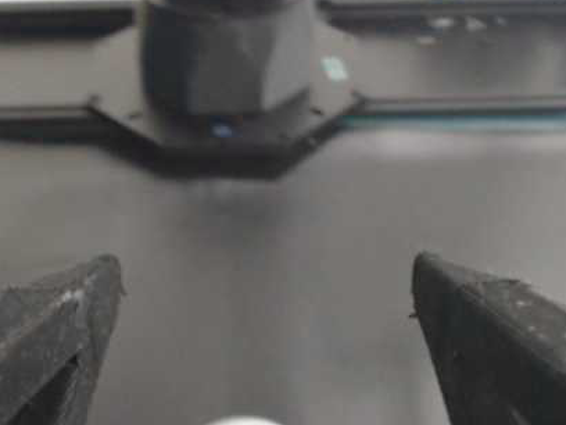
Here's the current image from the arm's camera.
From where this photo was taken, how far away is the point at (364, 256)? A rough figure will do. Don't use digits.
Five hundred thirteen millimetres
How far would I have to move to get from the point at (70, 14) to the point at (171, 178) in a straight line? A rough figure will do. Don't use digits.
Two hundred thirty-seven millimetres
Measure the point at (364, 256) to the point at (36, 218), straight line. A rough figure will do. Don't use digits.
Two hundred three millimetres
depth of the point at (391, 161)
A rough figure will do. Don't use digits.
Six hundred two millimetres
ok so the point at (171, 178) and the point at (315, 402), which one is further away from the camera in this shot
The point at (171, 178)
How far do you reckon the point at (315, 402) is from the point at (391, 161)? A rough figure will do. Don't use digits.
Two hundred twenty-nine millimetres
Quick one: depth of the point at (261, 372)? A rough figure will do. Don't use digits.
Four hundred thirty-five millimetres
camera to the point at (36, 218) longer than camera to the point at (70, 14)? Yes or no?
No
